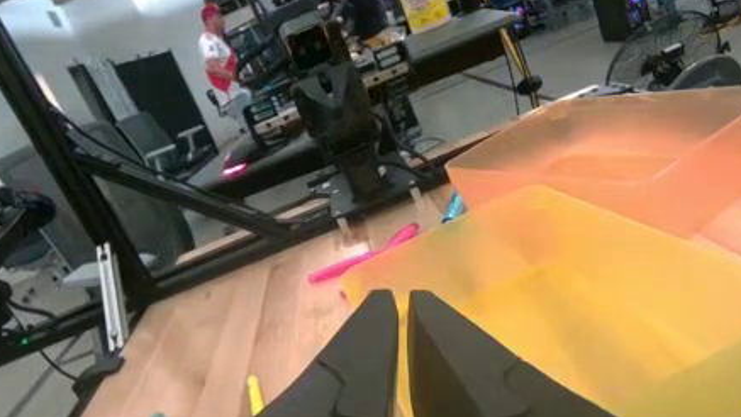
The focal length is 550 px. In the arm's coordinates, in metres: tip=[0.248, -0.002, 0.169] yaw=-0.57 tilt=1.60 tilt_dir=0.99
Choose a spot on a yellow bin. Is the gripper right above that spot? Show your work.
Yellow bin: at (653, 321)
Where the gripper would land: below the picture
Gap right in the picture ≈ 0.127 m
Gap up in the picture ≈ 0.219 m
Picture right, in the arm's axes = (cos(yaw), sin(yaw)) = (cos(-0.57), sin(-0.57)) = (0.842, -0.540)
Picture up, in the arm's axes = (-sin(yaw), cos(yaw)) = (0.540, 0.842)
Move = gap right × picture right + gap up × picture up = 0.127 × (0.842, -0.540) + 0.219 × (0.540, 0.842) = (0.225, 0.116) m
Target = tip + move = (0.248, -0.002) + (0.225, 0.116) = (0.473, 0.114) m
Length of the move = √(0.225² + 0.116²) = 0.253 m
Lined up (within 0.02 m)? 0.253 ≥ 0.02, so no
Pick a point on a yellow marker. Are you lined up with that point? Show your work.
Yellow marker: at (250, 380)
Where the gripper would land: below the picture
Gap right in the picture ≈ -0.182 m
Gap up in the picture ≈ 0.313 m
Picture right, in the arm's axes = (cos(yaw), sin(yaw)) = (cos(-0.57), sin(-0.57)) = (0.842, -0.540)
Picture up, in the arm's axes = (-sin(yaw), cos(yaw)) = (0.540, 0.842)
Move = gap right × picture right + gap up × picture up = -0.182 × (0.842, -0.540) + 0.313 × (0.540, 0.842) = (0.016, 0.362) m
Target = tip + move = (0.248, -0.002) + (0.016, 0.362) = (0.264, 0.360) m
Length of the move = √(0.016² + 0.362²) = 0.362 m
Lined up (within 0.02 m)? 0.362 ≥ 0.02, so no
